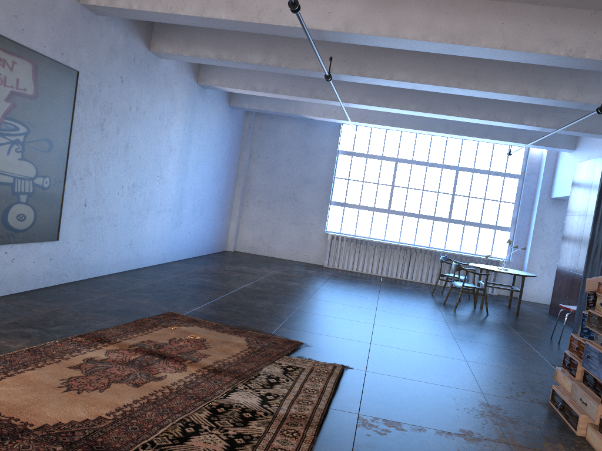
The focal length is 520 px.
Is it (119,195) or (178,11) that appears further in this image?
(119,195)

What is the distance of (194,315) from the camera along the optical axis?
243 inches

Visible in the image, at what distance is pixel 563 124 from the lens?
30.1ft

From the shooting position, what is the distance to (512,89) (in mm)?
7365

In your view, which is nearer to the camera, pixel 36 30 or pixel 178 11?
pixel 36 30

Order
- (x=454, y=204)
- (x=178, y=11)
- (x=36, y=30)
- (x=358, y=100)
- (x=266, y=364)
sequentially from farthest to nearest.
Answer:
(x=454, y=204) → (x=358, y=100) → (x=178, y=11) → (x=36, y=30) → (x=266, y=364)

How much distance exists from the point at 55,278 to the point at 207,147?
516 cm

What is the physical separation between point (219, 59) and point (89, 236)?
3248 millimetres

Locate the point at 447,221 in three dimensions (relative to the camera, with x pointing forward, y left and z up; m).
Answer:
(13.08, -3.11, 0.40)

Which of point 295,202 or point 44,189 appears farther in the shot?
point 295,202

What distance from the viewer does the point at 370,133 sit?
13249 mm

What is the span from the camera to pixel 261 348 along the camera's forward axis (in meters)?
5.09

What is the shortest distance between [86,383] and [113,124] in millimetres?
4721

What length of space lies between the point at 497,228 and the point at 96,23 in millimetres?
9894

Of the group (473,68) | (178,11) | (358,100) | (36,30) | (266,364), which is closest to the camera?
(266,364)

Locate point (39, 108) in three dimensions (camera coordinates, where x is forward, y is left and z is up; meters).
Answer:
(5.82, 3.18, 1.43)

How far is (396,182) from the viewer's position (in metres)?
13.2

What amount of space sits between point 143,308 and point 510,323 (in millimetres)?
6020

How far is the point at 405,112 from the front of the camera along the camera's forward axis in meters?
9.72

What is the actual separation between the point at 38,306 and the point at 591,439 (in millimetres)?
5375

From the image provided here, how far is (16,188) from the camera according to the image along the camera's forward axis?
5674 millimetres

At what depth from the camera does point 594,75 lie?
721 centimetres

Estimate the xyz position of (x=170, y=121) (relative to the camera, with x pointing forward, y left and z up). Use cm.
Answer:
(912, 268, 203)
